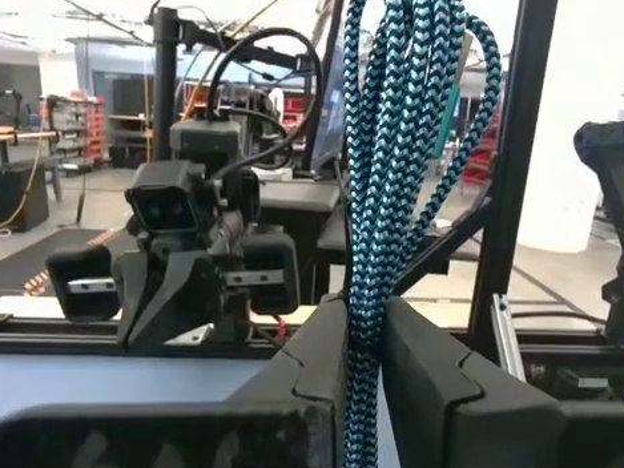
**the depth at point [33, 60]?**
~4675 mm

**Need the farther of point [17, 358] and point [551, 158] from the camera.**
Point [551, 158]

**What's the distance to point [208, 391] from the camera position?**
~528 mm

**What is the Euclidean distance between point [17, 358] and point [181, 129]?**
~425 mm

